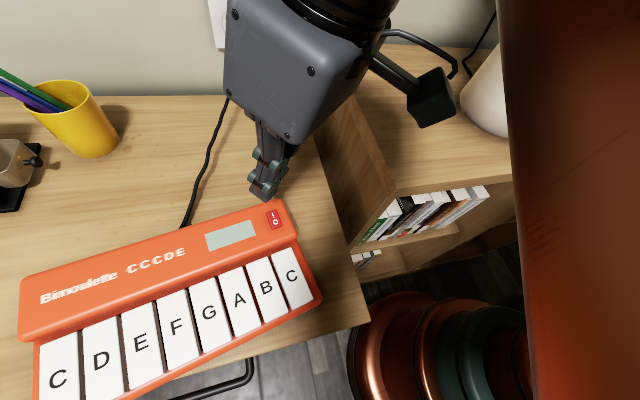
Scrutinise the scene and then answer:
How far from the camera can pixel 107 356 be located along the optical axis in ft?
0.806

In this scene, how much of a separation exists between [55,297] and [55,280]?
0.019 m

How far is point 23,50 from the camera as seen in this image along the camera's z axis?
0.392 meters

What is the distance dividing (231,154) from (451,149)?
36.9 centimetres

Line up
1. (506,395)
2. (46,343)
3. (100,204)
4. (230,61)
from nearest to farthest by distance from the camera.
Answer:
(230,61) → (46,343) → (100,204) → (506,395)

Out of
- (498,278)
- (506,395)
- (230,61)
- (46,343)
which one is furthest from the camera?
(498,278)

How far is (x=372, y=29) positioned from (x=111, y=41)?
507 millimetres

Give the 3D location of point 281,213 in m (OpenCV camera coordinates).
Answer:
(-0.055, 0.019, 0.353)

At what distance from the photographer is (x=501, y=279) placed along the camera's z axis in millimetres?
1325

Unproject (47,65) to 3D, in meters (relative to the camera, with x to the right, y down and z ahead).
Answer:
(-0.463, -0.229, 0.417)

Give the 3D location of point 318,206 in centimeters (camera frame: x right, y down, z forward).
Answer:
(-0.3, 1.1, 42.2)

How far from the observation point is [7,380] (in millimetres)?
252

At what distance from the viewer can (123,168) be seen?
0.394 m

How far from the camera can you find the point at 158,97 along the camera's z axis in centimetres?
48.4

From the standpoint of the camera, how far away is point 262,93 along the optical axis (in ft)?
0.430

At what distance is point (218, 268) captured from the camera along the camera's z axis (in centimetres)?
30.7

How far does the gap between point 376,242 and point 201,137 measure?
1.844 ft

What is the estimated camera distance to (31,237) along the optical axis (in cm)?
32.1

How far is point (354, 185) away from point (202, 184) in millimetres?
262

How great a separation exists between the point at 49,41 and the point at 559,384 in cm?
63.9

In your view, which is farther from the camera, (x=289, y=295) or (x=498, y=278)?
(x=498, y=278)

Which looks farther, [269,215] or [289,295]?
[269,215]

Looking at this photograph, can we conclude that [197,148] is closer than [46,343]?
No
